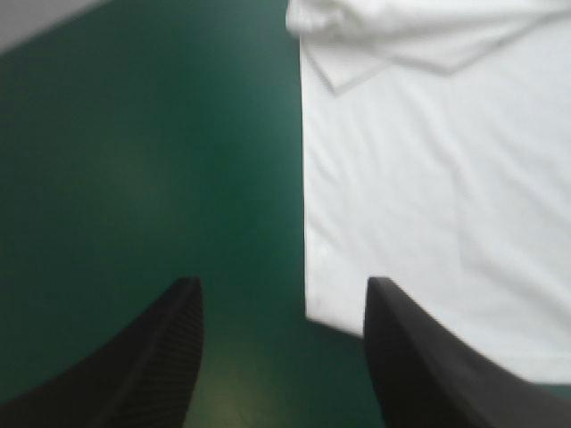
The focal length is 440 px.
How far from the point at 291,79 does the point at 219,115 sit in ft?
0.25

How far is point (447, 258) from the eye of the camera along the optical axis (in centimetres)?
34.8

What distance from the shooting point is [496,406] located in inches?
2.49

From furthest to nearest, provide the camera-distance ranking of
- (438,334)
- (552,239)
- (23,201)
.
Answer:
(23,201) → (552,239) → (438,334)

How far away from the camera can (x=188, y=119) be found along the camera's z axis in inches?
17.13

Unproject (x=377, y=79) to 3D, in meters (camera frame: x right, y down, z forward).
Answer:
(0.087, -0.102, 0.402)

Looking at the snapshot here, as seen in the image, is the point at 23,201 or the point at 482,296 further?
the point at 23,201

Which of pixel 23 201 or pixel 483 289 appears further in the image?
pixel 23 201

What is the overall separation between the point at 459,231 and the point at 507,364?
0.10 m

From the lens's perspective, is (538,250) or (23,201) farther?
(23,201)

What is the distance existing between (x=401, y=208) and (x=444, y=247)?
1.78 inches

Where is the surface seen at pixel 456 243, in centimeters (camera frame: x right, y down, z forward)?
(13.7, 4.1, 35.0)

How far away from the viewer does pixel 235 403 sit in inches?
14.08

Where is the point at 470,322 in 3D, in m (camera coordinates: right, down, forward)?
(0.141, 0.098, 0.334)

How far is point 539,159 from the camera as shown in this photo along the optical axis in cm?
35.2

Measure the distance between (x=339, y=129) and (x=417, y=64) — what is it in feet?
0.30

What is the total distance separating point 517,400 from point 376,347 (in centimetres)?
4.3

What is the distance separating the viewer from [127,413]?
6.6 centimetres

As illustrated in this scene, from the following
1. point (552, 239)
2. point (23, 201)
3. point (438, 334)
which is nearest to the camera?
point (438, 334)

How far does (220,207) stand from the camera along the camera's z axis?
0.40 metres

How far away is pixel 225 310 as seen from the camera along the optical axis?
1.239 ft

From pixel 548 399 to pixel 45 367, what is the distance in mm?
444

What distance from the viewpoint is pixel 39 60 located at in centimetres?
50.0
